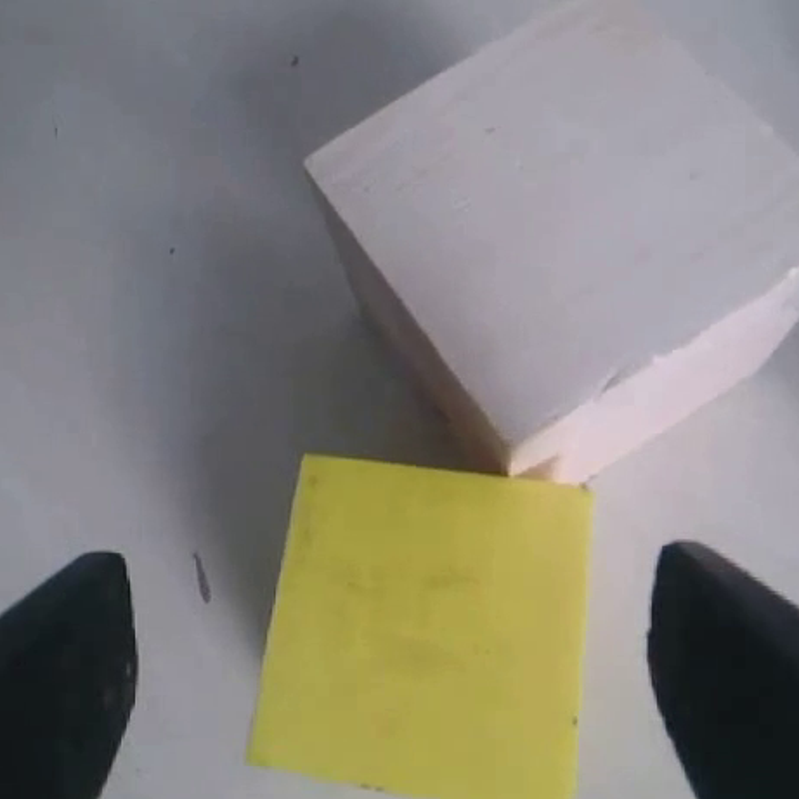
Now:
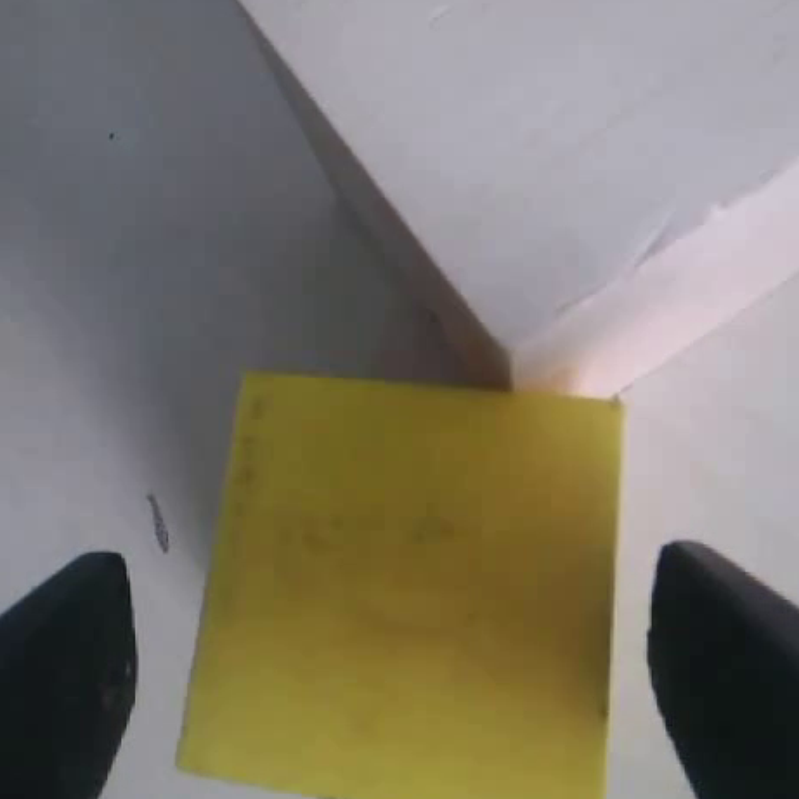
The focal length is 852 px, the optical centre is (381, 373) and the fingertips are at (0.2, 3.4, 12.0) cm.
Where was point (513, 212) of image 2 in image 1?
[516, 348]
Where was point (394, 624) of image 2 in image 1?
[418, 653]
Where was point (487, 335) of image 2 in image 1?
[495, 435]
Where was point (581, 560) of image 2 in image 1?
[560, 606]
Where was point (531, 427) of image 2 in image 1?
[524, 504]
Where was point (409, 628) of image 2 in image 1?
[429, 656]
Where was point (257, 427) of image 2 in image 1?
[314, 496]
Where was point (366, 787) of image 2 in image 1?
[393, 778]
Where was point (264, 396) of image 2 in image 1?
[319, 472]
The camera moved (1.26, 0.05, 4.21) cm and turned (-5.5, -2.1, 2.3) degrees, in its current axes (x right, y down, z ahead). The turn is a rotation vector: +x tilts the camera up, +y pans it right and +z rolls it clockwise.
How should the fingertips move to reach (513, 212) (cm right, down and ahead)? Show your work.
Same point in image 1: (516, 348)
Lens distortion: small
Corrected for the turn = (516, 348) rotated by (5.5, 2.1, -2.3) degrees = (547, 259)
Parallax in y = 259 - 212 = 47 px
Pixels from centre = 259 - 373 = -114 px
Depth = (focal length * move down - pixels from centre * move ahead) / parallax = (852 * 0.05 - (-114) * 4.21) / 47 = (42.6 - (-479.94)) / 47 = 522.54 / 47 = 11.1 cm
Right of the camera = (x - centre x) * depth / focal length = (513 - 381) * 11.1 / 852 = 1.7 cm
Down from the camera = (y - centre y) * depth / focal length = (212 - 373) * 11.1 / 852 = -2.1 cm
Offset = (right, down, depth) - fingertips = (1.7, -2.1, 11.1) - (0.2, 3.4, 12.0) = (1.5, -5.5, -0.9) cm
Would the fingertips close on that exact spot? no
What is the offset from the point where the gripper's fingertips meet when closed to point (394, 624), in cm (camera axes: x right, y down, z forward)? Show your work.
Same point in image 1: (418, 653)
Lens distortion: small
Corrected for the turn = (418, 653) rotated by (5.5, 2.1, -2.3) degrees = (457, 563)
Parallax in x = 457 - 394 = 63 px
Pixels from centre = 457 - 381 = 76 px
Depth = (focal length * move right - pixels from centre * move ahead) / parallax = (852 * 1.26 - 76 * 4.21) / 63 = (1073.52 - 319.96) / 63 = 753.56 / 63 = 12.0 cm
Right of the camera = (x - centre x) * depth / focal length = (394 - 381) * 12.0 / 852 = 0.2 cm
Down from the camera = (y - centre y) * depth / focal length = (624 - 373) * 12.0 / 852 = 3.5 cm
Offset = (right, down, depth) - fingertips = (0.2, 3.5, 12.0) - (0.2, 3.4, 12.0) = (0.0, 0.1, 0.0) cm
Would the fingertips close on that exact spot? yes
